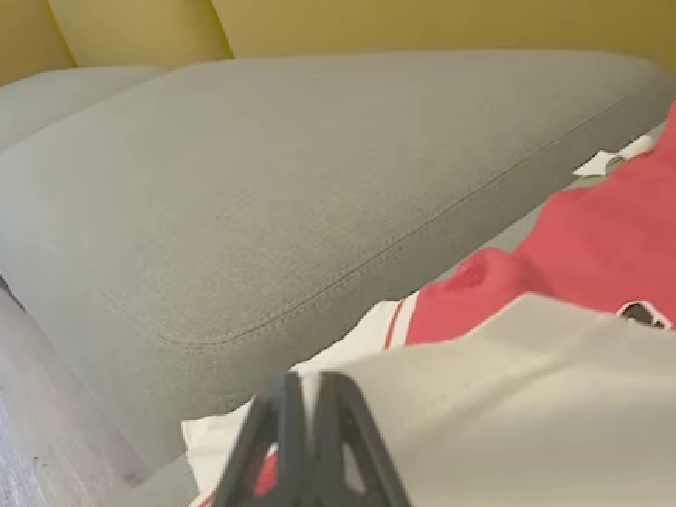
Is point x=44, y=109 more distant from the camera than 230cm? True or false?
false
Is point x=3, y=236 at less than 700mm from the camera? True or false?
false
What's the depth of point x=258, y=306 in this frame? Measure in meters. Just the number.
0.530
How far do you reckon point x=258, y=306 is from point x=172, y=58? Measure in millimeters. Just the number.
1390
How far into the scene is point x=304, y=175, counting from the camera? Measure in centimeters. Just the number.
65.2
